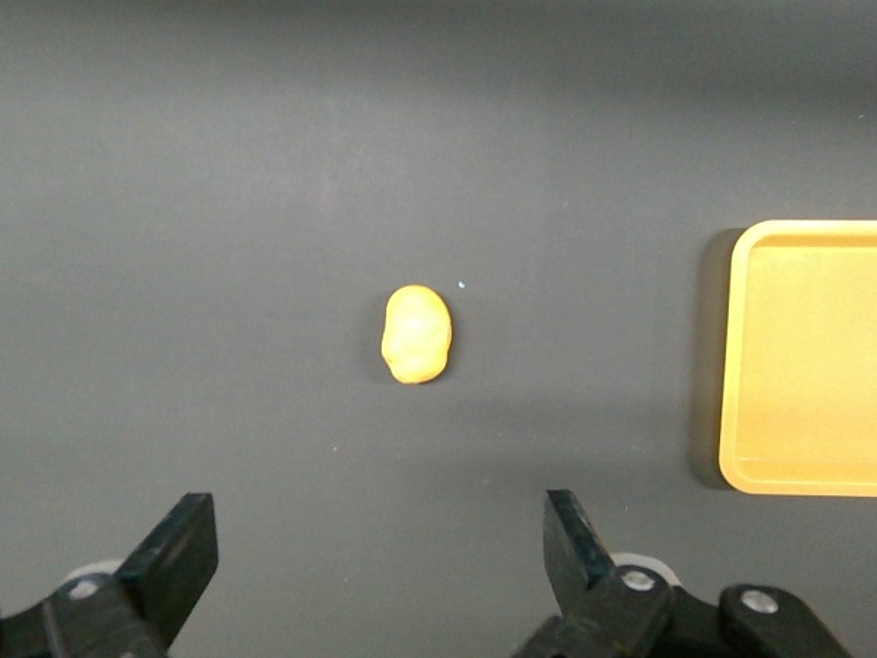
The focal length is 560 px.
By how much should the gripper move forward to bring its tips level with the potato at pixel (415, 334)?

35.8 centimeters

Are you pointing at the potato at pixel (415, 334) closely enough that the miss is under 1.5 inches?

yes

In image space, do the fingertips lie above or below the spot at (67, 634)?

above

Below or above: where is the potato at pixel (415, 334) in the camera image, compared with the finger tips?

above

